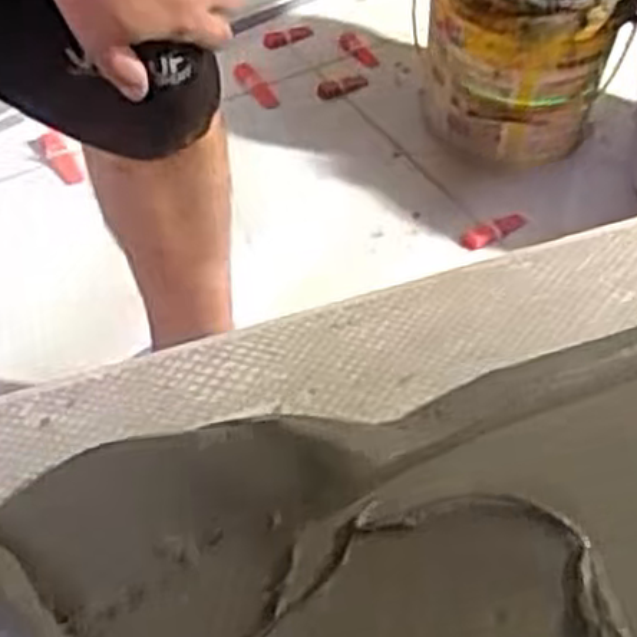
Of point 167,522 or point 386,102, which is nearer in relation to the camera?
point 167,522

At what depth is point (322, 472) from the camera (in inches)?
21.86

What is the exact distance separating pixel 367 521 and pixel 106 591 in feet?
0.444

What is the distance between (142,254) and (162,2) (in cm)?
26.7

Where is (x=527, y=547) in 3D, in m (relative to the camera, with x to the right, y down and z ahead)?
(0.109, 0.119, 0.537)

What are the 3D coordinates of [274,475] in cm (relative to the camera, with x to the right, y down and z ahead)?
(-2.3, 8.3, 55.4)

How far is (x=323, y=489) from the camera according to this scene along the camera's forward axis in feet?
1.801

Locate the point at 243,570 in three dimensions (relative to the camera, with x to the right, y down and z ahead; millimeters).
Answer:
(-38, 127, 527)

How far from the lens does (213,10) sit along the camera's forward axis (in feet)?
2.139

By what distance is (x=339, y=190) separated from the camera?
1.329 m

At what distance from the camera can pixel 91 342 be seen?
1.160 metres

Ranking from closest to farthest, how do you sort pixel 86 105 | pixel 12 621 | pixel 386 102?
pixel 12 621, pixel 86 105, pixel 386 102

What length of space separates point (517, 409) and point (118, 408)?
0.745 ft

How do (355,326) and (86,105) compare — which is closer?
(355,326)

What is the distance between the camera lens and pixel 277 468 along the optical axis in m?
0.556

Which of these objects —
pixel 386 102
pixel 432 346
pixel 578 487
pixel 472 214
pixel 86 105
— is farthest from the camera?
pixel 386 102

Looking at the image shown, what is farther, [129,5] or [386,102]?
[386,102]

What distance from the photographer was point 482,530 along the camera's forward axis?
54.1 cm

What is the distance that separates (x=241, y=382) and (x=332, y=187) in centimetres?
74.7

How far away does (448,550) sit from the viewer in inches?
20.99

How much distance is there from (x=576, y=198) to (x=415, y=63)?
291 mm

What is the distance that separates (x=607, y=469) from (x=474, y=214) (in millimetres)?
681

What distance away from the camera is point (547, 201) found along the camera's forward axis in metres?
1.245
